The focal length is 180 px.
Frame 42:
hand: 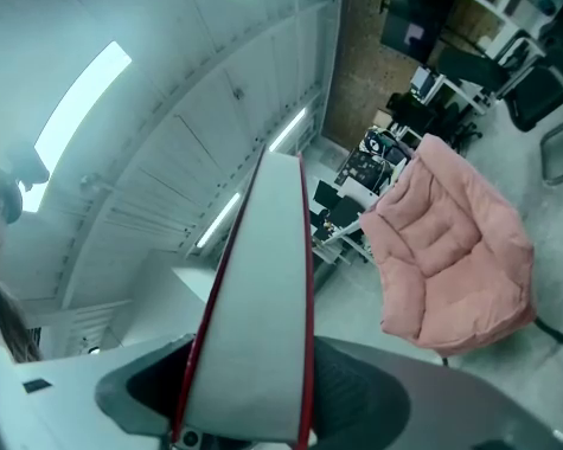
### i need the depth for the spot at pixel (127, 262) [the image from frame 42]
That's 1.97 m.

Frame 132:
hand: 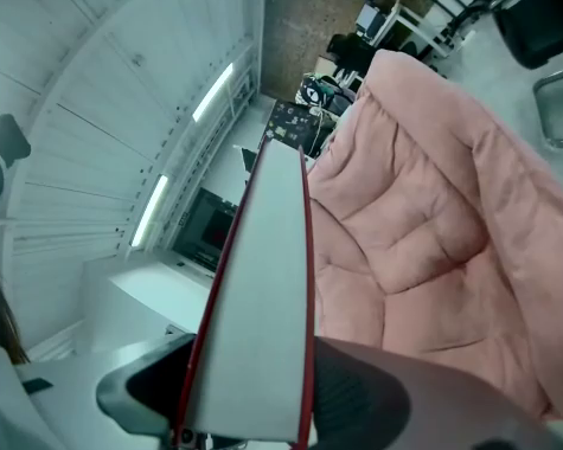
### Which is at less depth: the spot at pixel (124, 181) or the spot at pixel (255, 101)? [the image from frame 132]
Looks like the spot at pixel (124, 181).

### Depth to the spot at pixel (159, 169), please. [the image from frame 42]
It's roughly 1.79 m from the lens.

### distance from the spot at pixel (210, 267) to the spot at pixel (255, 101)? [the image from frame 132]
Roughly 4.50 m in a straight line.

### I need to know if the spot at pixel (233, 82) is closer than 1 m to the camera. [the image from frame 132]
nope

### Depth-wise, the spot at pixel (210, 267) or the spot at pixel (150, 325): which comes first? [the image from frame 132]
The spot at pixel (150, 325).

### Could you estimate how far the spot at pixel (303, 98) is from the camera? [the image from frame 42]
3.67 m from the camera.

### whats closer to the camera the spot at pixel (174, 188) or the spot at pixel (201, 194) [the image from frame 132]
The nearer one is the spot at pixel (174, 188).

